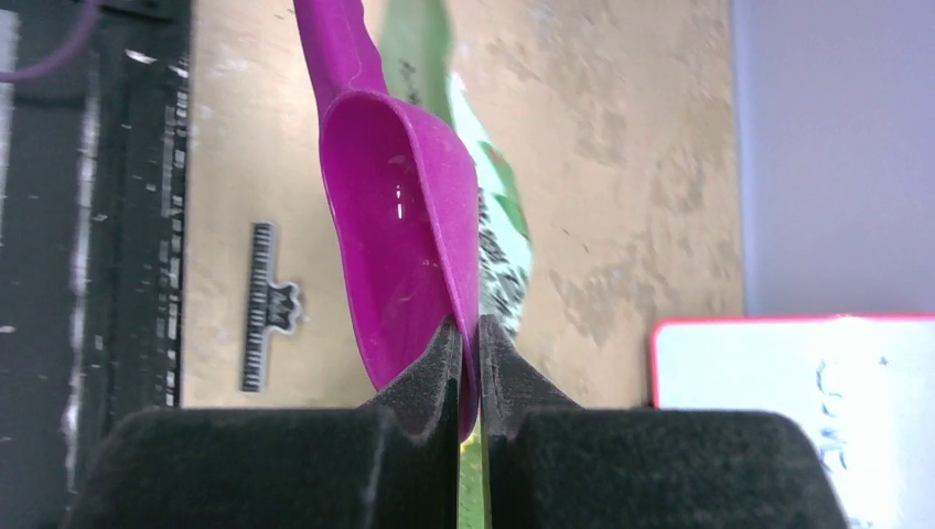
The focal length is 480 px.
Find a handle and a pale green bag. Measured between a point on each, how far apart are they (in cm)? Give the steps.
Handle: pixel (342, 55), depth ≈ 17.3 cm
Pale green bag: pixel (417, 39), depth ≈ 28.4 cm
Difference across the image ≈ 6.2 cm
Depth difference = 28.4 - 17.3 = 11.1 cm
Straight-line distance = √(difference across the image² + depth difference²) = √(6.2² + 11.1²) = 12.7 cm
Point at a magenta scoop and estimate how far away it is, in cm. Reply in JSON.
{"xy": [397, 164], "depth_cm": 17.9}
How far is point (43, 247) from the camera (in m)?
0.350
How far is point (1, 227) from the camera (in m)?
0.340
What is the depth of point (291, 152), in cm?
43.8
